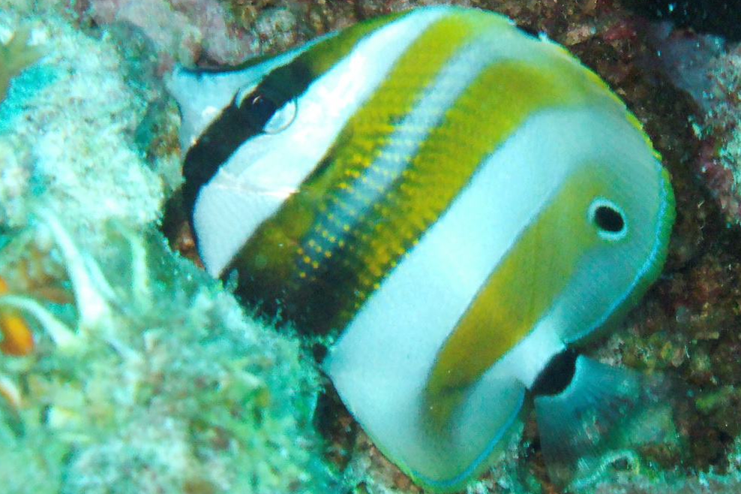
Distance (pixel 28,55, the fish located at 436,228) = 11.7 cm.
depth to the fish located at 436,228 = 16.9 cm.
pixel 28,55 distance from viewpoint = 18.8 cm.
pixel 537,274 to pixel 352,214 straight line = 4.8 cm.
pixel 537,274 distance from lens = 17.6 cm.
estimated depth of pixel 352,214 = 17.0 cm.
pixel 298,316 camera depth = 17.6 cm.
